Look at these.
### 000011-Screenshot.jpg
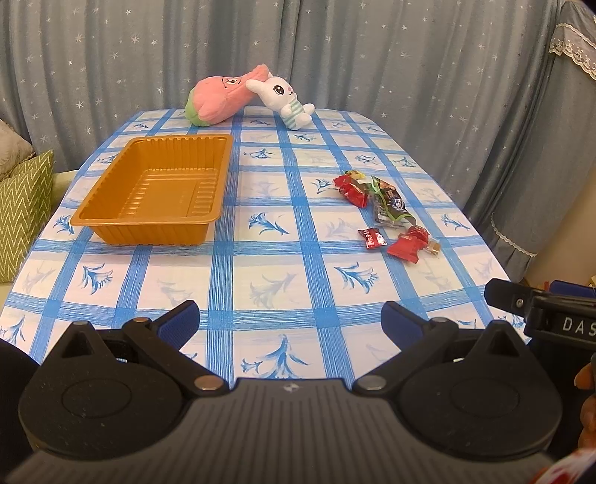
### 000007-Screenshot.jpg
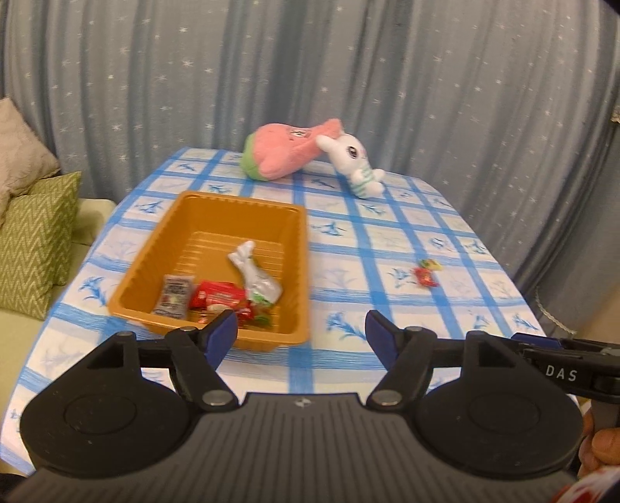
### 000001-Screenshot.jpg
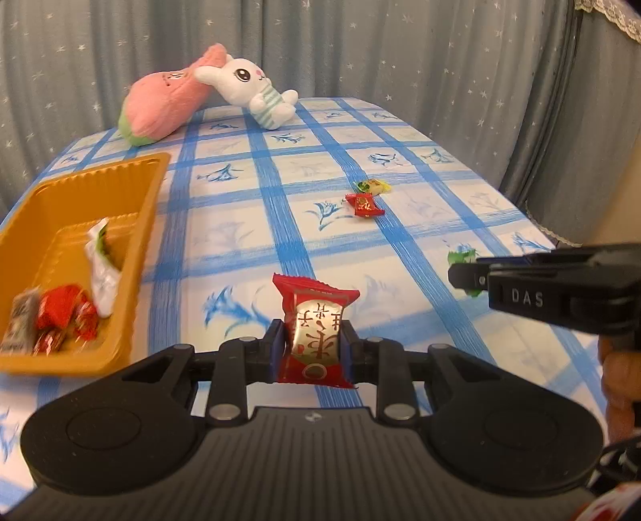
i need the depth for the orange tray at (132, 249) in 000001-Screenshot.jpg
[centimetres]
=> Estimated at 19.1 cm.
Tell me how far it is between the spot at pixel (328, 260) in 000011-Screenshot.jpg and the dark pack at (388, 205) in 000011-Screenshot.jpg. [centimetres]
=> Looks like 15.5 cm.
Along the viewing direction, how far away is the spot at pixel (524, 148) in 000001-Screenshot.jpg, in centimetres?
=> 101.7 cm from the camera.
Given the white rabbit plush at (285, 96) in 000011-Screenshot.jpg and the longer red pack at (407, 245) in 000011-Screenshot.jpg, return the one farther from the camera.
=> The white rabbit plush, it's more distant.
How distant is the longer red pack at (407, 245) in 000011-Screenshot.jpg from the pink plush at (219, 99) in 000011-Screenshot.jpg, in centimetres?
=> That's roughly 55.3 cm.
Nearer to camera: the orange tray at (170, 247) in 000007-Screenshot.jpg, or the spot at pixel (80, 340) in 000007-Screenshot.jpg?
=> It looks like the spot at pixel (80, 340) in 000007-Screenshot.jpg is nearer.
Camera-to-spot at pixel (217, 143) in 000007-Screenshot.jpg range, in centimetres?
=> About 85.7 cm.
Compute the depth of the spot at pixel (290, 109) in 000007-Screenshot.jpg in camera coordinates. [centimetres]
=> Around 87.8 cm.
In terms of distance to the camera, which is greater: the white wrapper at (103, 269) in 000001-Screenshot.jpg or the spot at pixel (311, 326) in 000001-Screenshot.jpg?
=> The white wrapper at (103, 269) in 000001-Screenshot.jpg is farther.
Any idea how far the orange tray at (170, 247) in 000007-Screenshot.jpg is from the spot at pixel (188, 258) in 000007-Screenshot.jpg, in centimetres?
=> Estimated: 4.2 cm.
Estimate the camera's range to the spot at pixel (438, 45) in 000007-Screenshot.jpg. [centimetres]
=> Looks like 68.9 cm.
